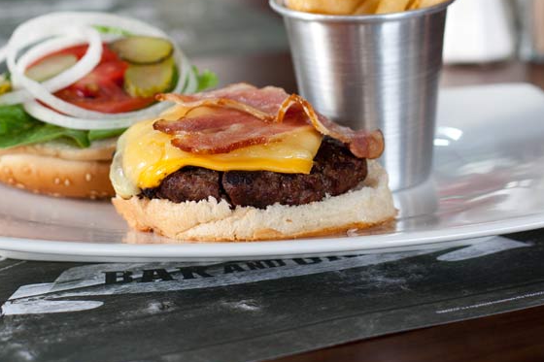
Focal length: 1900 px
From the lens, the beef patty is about 29.2 inches away.
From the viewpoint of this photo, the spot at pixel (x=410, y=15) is 31.9 inches away.
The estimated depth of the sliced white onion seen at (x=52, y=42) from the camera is 34.8 inches.
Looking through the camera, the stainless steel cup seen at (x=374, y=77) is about 32.2 inches away.
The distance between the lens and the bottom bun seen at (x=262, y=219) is 29.3 inches.
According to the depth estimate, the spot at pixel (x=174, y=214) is 29.4 inches from the camera.
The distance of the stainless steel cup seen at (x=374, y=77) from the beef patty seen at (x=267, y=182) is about 3.8 inches.
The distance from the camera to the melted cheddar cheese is 29.5 inches.
